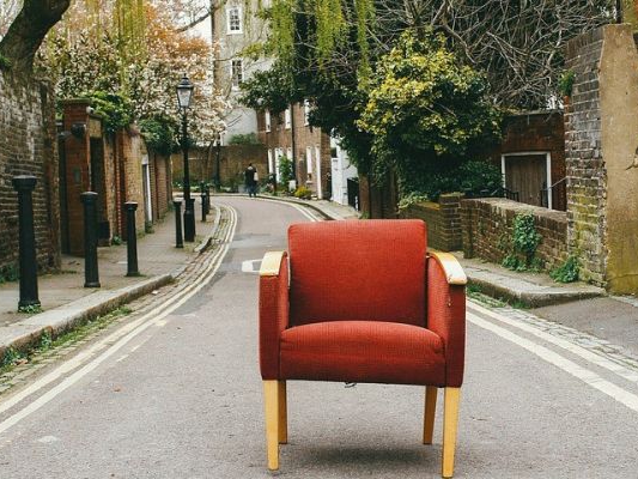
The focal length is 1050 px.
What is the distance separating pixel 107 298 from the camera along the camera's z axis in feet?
42.9

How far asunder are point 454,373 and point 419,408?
173 cm

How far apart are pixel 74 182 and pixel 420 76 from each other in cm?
781

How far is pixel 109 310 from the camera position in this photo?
12878mm

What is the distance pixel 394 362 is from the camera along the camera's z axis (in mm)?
4873

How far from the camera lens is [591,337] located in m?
9.49

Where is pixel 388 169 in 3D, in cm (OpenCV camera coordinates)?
(192, -194, 2893)

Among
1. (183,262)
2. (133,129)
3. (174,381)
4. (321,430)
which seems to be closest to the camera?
(321,430)

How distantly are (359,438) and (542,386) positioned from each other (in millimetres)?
1916

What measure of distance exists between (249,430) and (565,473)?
1878mm

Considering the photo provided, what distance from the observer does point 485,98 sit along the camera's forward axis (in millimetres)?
23097

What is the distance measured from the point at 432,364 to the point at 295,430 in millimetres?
1405

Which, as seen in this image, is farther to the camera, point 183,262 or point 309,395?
point 183,262

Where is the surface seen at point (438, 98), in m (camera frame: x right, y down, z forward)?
(2.52, -2.96, 21.92)

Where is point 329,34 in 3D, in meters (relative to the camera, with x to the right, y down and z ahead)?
(0.11, -2.06, 10.51)

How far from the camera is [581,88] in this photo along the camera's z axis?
1210 cm

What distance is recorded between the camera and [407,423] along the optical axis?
6133 millimetres

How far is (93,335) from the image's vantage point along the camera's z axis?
34.7ft

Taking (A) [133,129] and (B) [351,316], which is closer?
(B) [351,316]

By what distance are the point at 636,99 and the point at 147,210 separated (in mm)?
25295

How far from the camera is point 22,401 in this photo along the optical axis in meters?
7.08

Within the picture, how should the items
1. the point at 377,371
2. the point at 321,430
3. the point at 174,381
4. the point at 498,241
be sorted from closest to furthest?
1. the point at 377,371
2. the point at 321,430
3. the point at 174,381
4. the point at 498,241

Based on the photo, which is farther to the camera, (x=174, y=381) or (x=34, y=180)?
(x=34, y=180)
